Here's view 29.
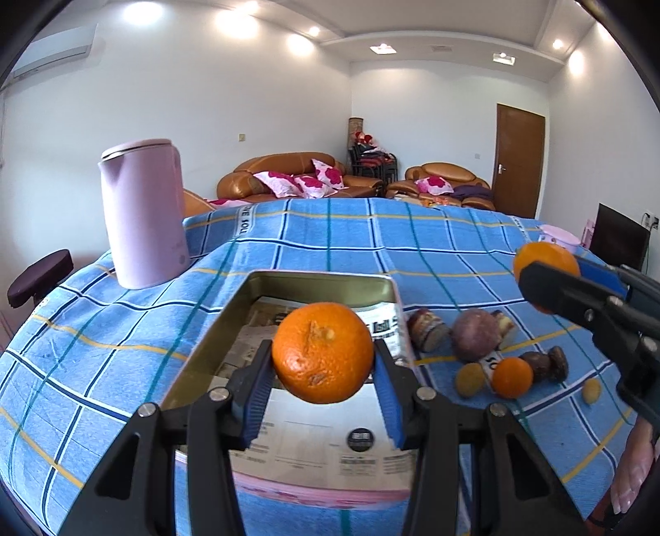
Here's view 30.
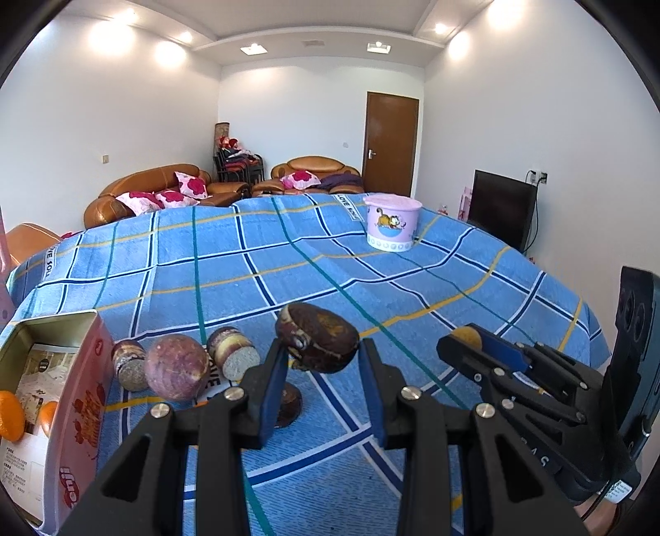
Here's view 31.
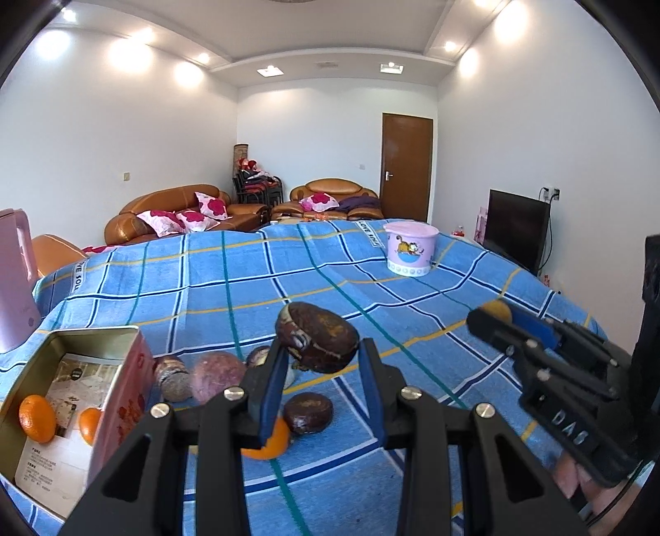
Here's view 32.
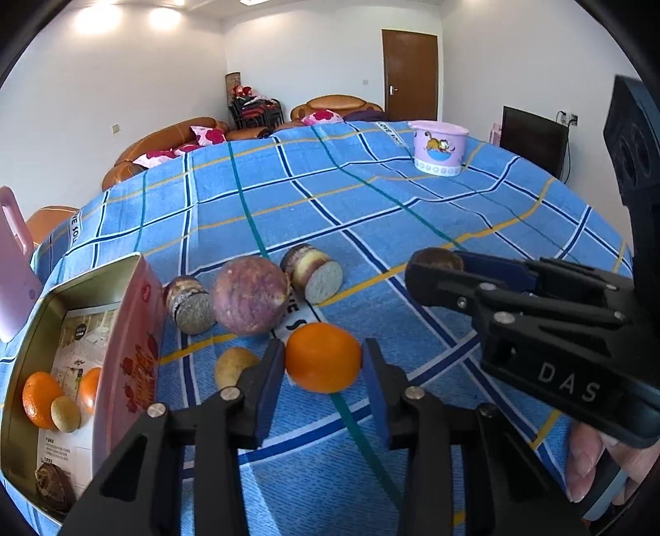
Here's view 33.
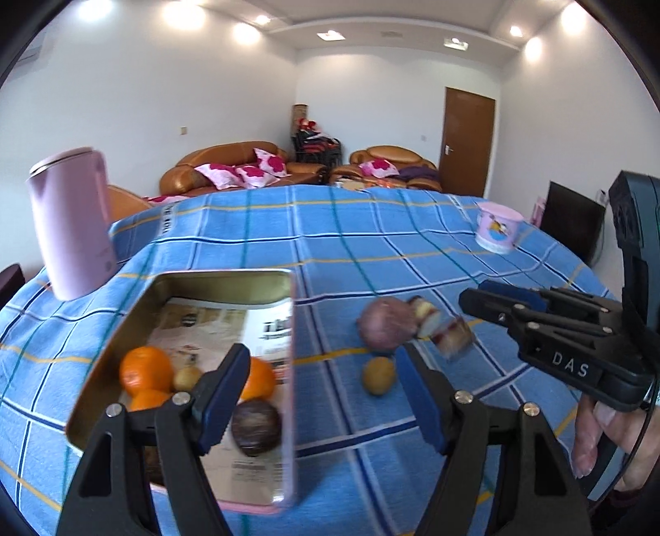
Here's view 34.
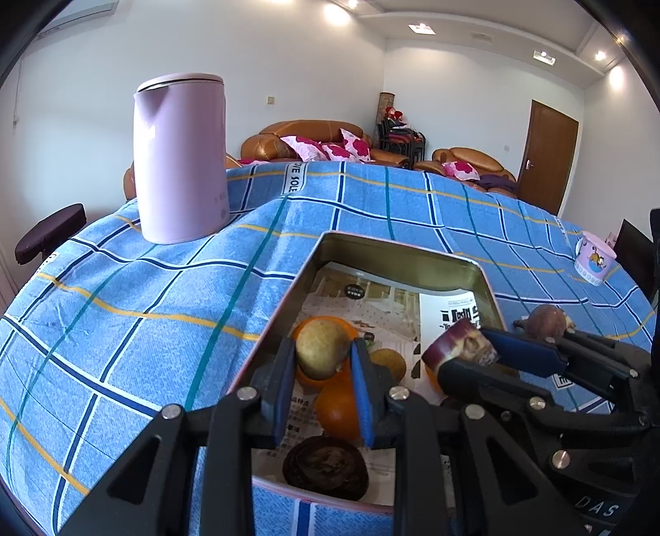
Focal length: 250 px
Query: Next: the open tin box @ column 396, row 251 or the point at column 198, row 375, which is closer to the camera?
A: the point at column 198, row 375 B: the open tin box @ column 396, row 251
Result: A: the point at column 198, row 375
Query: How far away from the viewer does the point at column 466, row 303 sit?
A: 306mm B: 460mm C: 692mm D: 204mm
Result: D: 204mm
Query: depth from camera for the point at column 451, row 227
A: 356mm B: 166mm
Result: A: 356mm
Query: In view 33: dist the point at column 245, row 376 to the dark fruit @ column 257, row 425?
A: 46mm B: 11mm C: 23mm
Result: A: 46mm
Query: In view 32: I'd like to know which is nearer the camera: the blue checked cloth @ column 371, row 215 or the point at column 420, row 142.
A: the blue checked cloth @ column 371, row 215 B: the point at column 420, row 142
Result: A: the blue checked cloth @ column 371, row 215
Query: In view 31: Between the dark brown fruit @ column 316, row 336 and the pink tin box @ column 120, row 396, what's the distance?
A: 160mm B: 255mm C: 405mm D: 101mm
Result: A: 160mm
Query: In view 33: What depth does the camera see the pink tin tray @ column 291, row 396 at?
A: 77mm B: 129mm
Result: B: 129mm
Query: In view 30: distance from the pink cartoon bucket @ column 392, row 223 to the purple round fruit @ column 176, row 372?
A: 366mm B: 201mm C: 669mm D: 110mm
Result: A: 366mm
